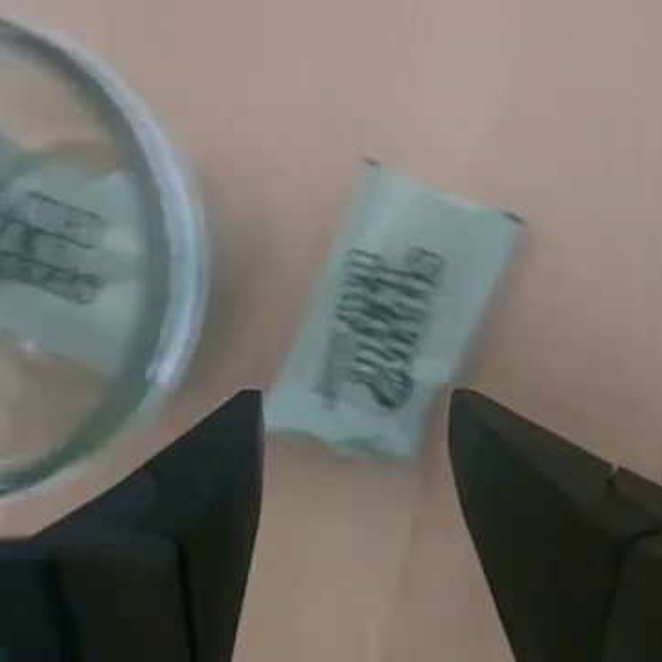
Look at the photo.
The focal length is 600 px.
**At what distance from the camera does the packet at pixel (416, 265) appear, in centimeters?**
~12.3 cm

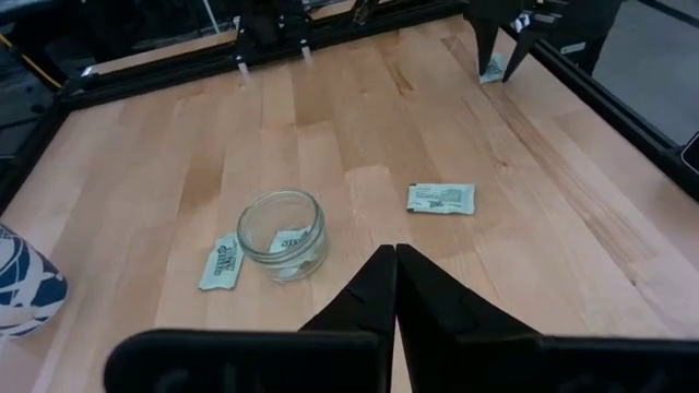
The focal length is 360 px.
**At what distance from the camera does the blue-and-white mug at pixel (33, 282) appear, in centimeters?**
~30.1 cm

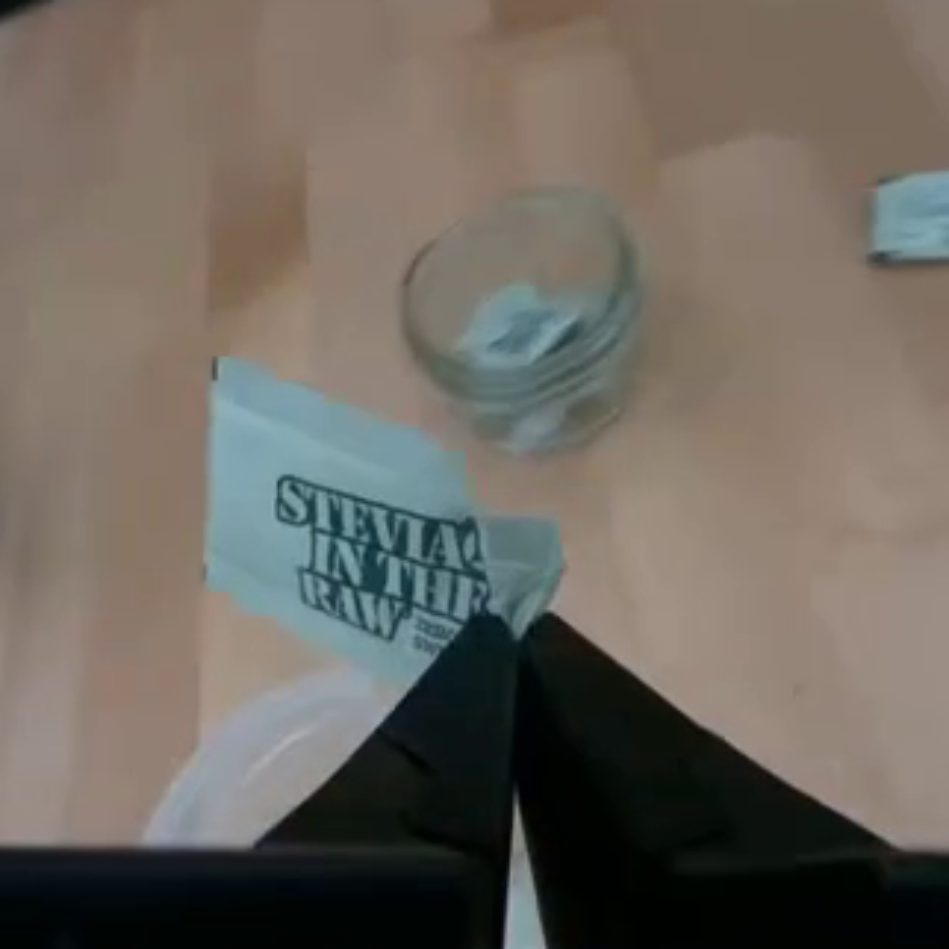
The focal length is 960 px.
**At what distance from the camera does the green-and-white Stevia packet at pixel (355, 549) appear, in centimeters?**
~11.1 cm

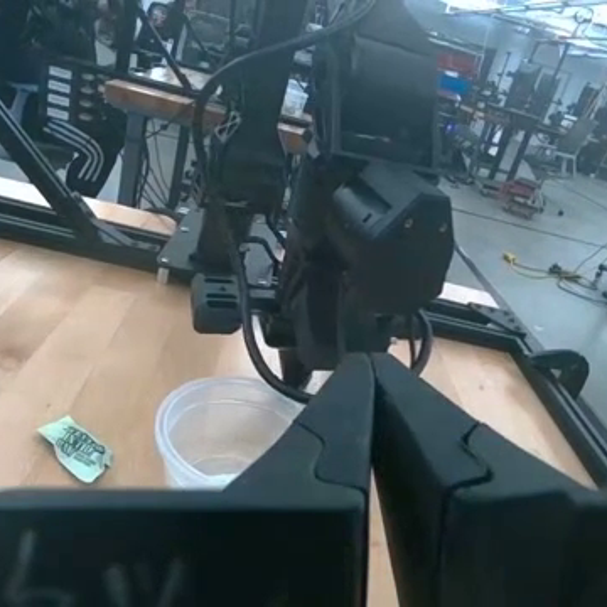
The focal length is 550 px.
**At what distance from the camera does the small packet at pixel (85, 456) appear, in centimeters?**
~34.6 cm

